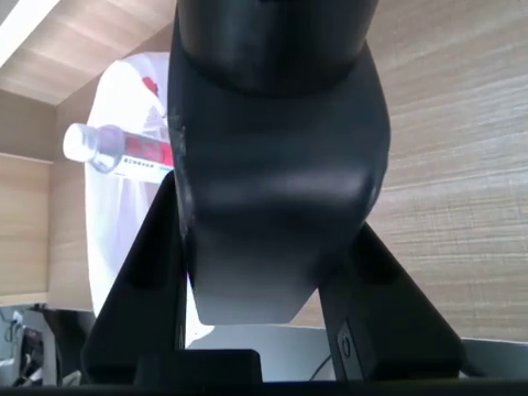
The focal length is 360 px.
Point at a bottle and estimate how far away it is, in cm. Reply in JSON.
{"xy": [130, 155], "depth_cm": 39.8}
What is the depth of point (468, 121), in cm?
31.5
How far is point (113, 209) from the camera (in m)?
0.503
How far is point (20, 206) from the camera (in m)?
0.789
